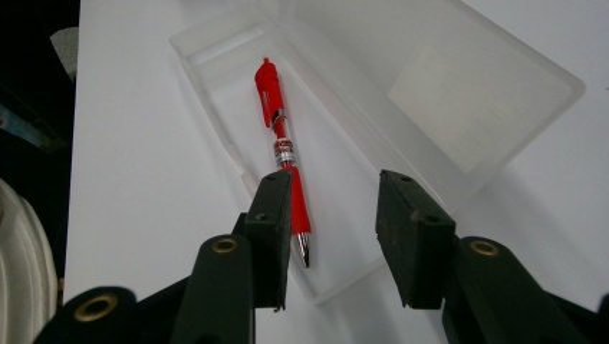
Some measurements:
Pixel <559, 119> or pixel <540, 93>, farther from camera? Pixel <559, 119>.
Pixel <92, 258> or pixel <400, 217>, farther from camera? Pixel <92, 258>.
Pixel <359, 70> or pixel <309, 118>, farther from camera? Pixel <309, 118>.
